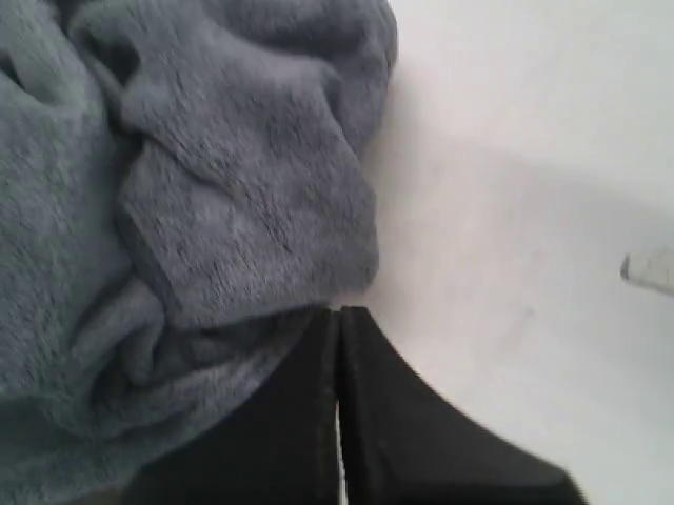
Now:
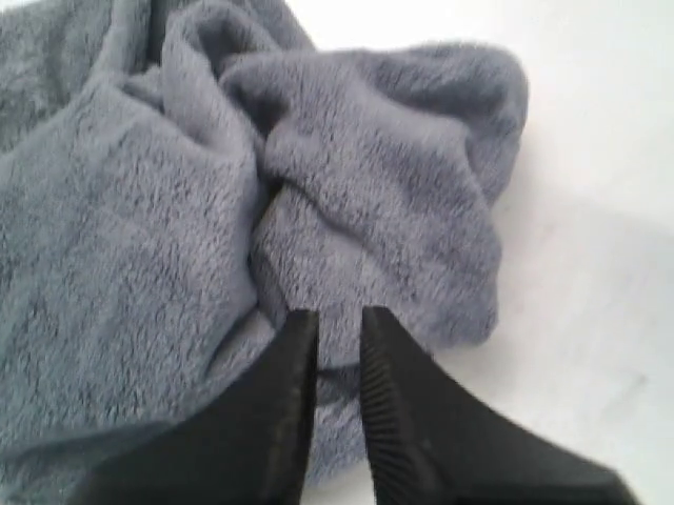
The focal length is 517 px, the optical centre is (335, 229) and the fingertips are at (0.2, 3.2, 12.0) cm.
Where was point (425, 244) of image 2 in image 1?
[291, 192]
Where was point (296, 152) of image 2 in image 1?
[146, 101]
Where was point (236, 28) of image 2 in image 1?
out of view
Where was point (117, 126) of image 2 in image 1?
out of view
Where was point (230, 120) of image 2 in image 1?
[75, 71]
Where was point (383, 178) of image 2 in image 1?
[239, 124]
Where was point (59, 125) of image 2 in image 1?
out of view
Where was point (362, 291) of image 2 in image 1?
[235, 246]
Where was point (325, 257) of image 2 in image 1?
[193, 213]
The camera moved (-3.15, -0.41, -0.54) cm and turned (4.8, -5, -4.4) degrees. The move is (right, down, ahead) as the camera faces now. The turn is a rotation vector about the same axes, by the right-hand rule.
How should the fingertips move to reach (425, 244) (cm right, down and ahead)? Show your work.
In image 1: (291, 192)
Lens distortion: small
Corrected for the turn = (291, 192) rotated by (-4.8, 5, 4.4) degrees = (338, 234)
Shift in x = 338 − 425 = -87 px
Pixels from centre = 338 − 335 = 3 px
Depth = (focal length × move right − pixels from centre × move ahead) / shift = (517 × (-3.15) − 3 × (-0.54)) / (-87) = (-1628.55 − (-1.62)) / (-87) = -1626.93 / (-87) = 18.7 cm
Right of the camera = (x − centre x) × depth / focal length = (425 − 335) × 18.7 / 517 = 3.3 cm
Down from the camera = (y − centre y) × depth / focal length = (244 − 229) × 18.7 / 517 = 0.5 cm
From the fingertips = (right, down, depth) − fingertips = (3.3, 0.5, 18.7) − (0.2, 3.2, 12.0) = (3.1, -2.7, 6.7) cm
Between the fingers? no
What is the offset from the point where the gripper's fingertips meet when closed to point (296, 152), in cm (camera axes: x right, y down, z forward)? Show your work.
In image 1: (146, 101)
Lens distortion: small
Corrected for the turn = (146, 101) rotated by (-4.8, 5, 4.4) degrees = (207, 137)
Shift in x = 207 − 296 = -89 px
Pixels from centre = 207 − 335 = -128 px
Depth = (focal length × move right − pixels from centre × move ahead) / shift = (517 × (-3.15) − (-128) × (-0.54)) / (-89) = (-1628.55 − 69.12) / (-89) = -1697.67 / (-89) = 19.1 cm
Right of the camera = (x − centre x) × depth / focal length = (296 − 335) × 19.1 / 517 = -1.4 cm
Down from the camera = (y − centre y) × depth / focal length = (152 − 229) × 19.1 / 517 = -2.8 cm
From the fingertips = (right, down, depth) − fingertips = (-1.4, -2.8, 19.1) − (0.2, 3.2, 12.0) = (-1.6, -6.0, 7.1) cm
Between the fingers? no
